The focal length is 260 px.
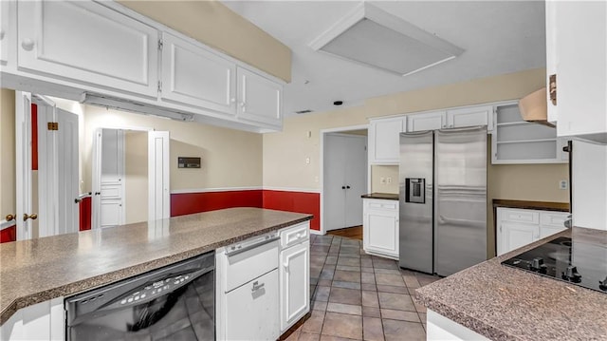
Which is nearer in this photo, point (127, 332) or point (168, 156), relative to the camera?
point (127, 332)

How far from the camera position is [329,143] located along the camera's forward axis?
17.4 ft

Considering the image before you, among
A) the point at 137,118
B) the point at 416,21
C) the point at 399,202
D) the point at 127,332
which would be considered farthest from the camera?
the point at 137,118

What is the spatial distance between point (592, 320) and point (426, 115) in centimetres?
338

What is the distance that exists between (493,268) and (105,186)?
4671mm

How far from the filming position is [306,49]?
2.55 meters

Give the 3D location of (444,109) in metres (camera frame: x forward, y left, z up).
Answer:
(3.55, -1.91, 0.82)

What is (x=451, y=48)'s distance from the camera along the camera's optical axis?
244cm

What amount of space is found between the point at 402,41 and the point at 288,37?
979mm

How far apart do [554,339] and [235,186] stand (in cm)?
532

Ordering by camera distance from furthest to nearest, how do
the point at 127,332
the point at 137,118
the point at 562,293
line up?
1. the point at 137,118
2. the point at 127,332
3. the point at 562,293

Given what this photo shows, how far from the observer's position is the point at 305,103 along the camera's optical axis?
4.47 m

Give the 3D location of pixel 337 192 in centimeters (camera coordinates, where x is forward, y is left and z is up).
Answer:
(545, -70, -45)

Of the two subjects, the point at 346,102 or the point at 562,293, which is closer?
the point at 562,293

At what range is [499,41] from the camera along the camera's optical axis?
2375 millimetres

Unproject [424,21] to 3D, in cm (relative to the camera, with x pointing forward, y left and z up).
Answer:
(204, -94, 116)

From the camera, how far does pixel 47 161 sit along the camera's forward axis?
2270 mm

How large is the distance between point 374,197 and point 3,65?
12.1 ft

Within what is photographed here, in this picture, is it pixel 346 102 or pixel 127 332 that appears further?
pixel 346 102

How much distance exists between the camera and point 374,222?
388 cm

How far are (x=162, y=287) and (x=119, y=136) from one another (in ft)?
12.0

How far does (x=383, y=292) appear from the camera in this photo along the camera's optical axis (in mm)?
2783

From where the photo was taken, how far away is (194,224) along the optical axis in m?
1.92
